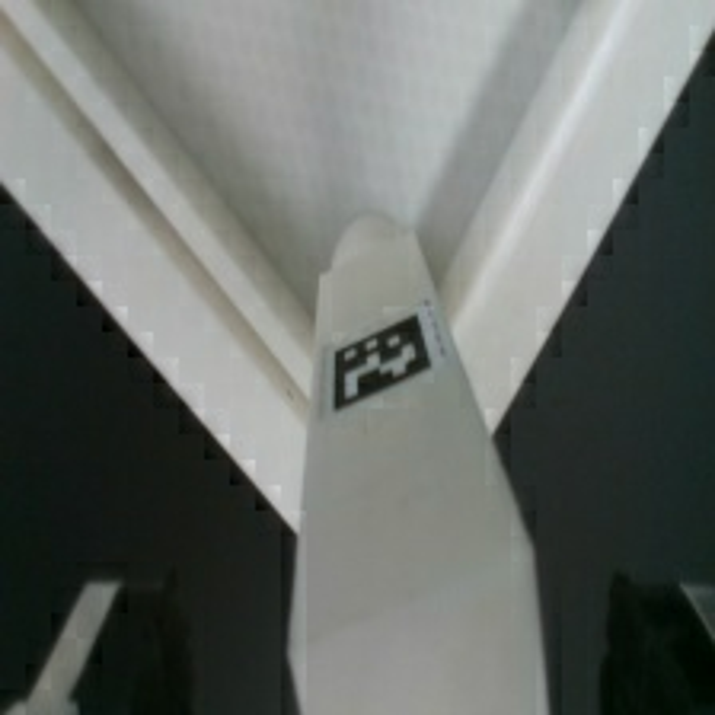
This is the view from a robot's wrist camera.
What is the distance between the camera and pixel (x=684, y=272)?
194 millimeters

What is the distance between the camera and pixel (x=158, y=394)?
191 millimeters

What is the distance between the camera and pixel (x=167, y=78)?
166 millimeters

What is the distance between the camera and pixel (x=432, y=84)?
172 millimeters

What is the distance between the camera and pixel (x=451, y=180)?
178 millimeters

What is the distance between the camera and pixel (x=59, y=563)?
203 millimeters

